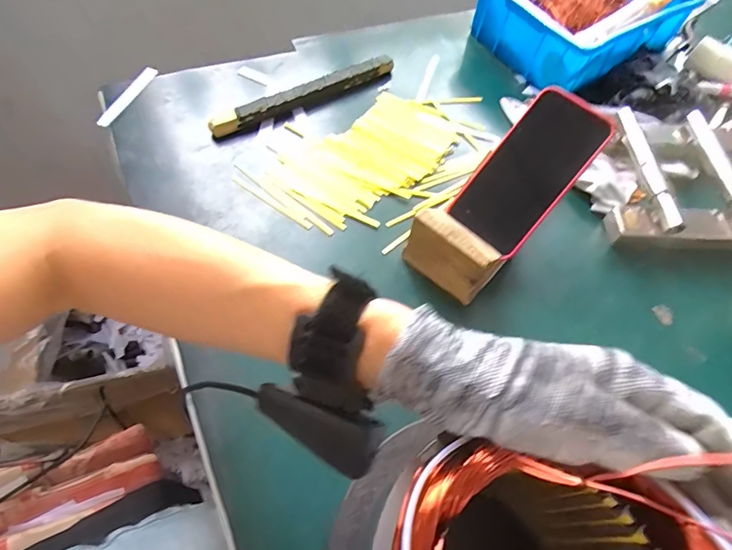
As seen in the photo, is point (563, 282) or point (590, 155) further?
point (563, 282)

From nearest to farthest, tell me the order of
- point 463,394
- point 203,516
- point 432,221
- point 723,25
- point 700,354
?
1. point 463,394
2. point 432,221
3. point 700,354
4. point 203,516
5. point 723,25

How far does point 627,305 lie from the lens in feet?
1.52

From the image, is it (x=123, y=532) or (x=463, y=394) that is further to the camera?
(x=123, y=532)

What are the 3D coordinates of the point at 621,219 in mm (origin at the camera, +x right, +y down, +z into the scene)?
(278, -60, 480)

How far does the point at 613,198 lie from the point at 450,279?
0.790ft

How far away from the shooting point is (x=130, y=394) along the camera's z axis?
0.68 m

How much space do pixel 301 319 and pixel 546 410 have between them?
0.11 metres

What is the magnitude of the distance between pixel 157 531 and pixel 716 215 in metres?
0.71

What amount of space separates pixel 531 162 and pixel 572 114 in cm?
5.7

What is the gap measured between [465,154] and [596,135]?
16.5 centimetres

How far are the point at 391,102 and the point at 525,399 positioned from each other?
48.5 cm

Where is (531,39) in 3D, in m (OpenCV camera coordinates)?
(0.227, -0.322, 0.602)

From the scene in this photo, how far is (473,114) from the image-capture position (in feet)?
1.95

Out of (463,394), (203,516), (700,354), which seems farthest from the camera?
(203,516)

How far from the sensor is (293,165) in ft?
1.63

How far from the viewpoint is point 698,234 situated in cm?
48.8

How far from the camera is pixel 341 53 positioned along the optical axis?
66.1cm

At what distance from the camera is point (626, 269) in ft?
1.60

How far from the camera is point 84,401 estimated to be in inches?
25.46

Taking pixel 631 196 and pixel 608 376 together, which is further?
pixel 631 196

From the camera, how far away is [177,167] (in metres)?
0.48

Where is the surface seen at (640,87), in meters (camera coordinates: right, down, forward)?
(0.375, -0.257, 0.603)
